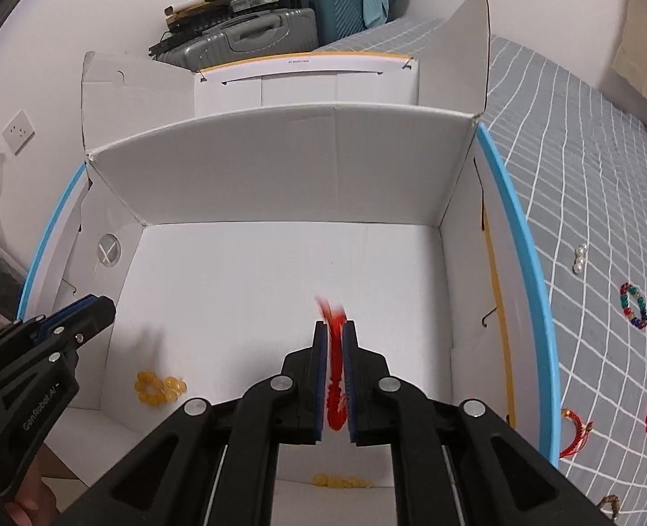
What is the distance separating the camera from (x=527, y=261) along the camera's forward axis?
0.310ft

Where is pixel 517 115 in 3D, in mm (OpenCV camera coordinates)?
(392, -302, 394)

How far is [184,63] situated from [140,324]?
1.824ft

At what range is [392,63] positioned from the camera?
1.003ft

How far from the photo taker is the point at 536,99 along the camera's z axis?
0.45m

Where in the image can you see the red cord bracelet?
[335, 374]

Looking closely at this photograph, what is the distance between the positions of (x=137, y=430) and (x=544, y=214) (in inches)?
19.59

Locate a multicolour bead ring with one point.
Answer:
(634,306)

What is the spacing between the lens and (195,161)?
0.637ft

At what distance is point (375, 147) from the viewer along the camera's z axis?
0.569 ft

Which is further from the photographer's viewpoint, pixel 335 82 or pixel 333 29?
pixel 333 29

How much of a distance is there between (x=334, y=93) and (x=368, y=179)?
0.22 meters

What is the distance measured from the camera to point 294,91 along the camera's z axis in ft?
1.11

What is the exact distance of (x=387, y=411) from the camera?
6.8 centimetres

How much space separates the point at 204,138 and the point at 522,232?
0.21 m

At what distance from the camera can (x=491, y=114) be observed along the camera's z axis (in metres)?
0.39

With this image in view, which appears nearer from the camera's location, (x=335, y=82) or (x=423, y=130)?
(x=423, y=130)

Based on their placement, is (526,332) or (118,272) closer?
(526,332)

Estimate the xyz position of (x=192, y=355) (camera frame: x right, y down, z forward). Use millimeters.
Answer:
(-112, 78, 205)
